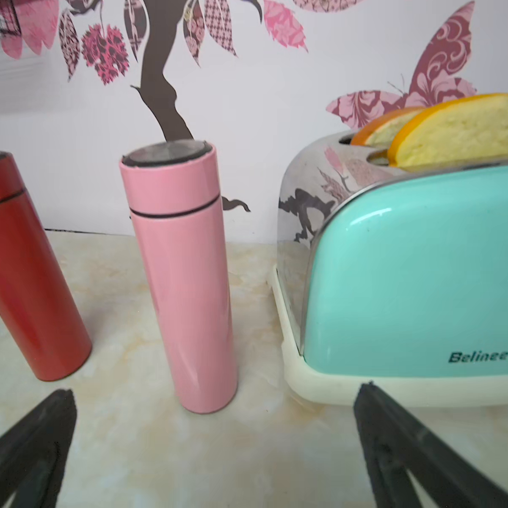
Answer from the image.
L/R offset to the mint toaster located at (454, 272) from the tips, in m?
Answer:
0.162 m to the right.
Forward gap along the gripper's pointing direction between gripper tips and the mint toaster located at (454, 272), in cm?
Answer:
10.3 cm ahead.
